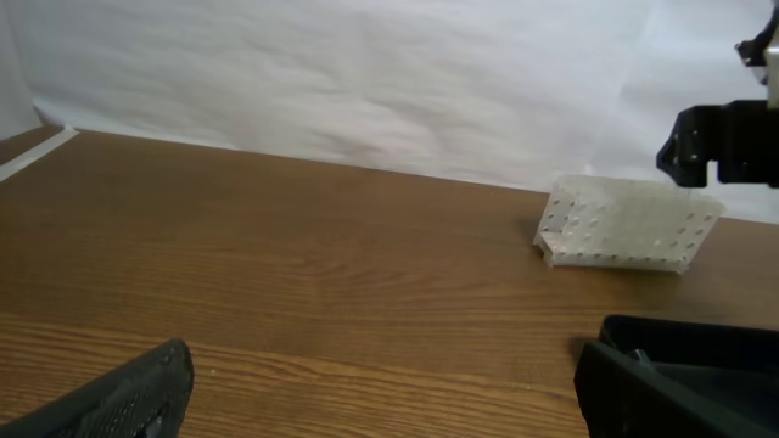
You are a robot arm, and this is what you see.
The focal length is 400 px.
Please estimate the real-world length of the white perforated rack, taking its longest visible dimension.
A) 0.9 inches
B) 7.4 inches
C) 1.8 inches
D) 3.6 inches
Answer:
B
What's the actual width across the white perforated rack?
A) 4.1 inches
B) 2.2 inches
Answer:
A
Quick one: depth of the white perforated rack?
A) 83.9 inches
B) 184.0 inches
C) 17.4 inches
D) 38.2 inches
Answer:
C
